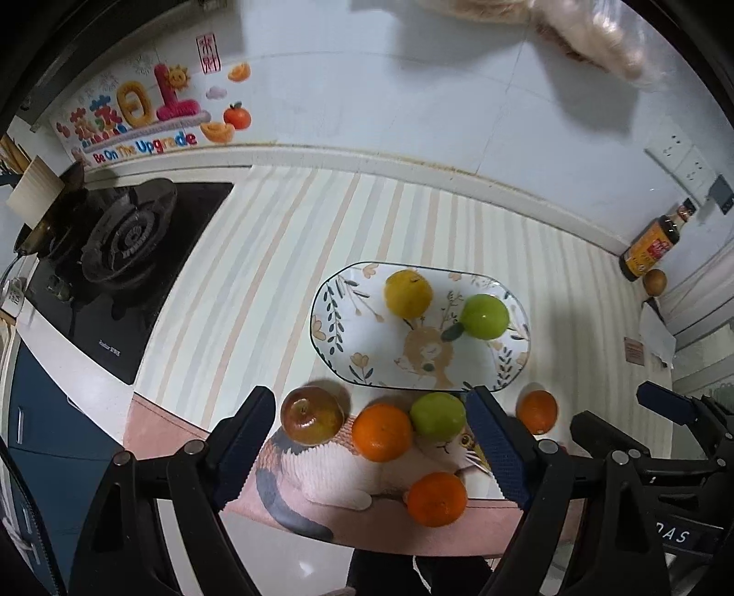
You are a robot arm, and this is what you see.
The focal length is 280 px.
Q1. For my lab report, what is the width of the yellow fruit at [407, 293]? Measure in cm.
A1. 5.7 cm

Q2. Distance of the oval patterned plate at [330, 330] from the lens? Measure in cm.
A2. 33.5 cm

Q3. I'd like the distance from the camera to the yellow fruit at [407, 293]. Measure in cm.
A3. 30.7 cm

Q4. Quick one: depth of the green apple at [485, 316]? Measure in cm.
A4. 30.4 cm

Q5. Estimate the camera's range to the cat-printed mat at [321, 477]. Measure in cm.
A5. 27.4 cm

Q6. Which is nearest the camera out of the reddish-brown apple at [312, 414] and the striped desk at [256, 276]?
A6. The reddish-brown apple

